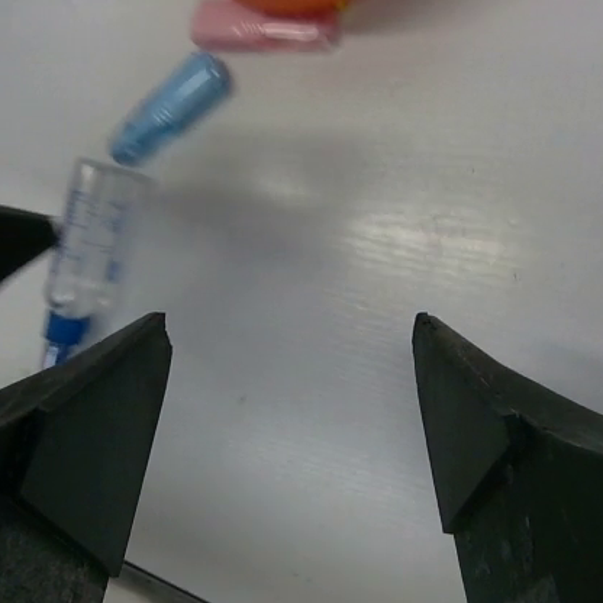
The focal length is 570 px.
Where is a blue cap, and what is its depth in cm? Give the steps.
Position in the image: (197, 86)
Edges: (117, 162), (222, 62)
Size in the image = √((222 - 117)² + (162 - 62)²) = 145 px
Actual size ≈ 8.5 cm
Distance = focal length × actual size / size in the image = 570 × 8.5 / 145 = 33.4 cm
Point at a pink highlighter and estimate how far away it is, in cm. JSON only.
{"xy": [226, 25], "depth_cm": 30.3}
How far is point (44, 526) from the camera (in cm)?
8.2
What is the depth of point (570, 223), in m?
0.235
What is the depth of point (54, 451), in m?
0.084
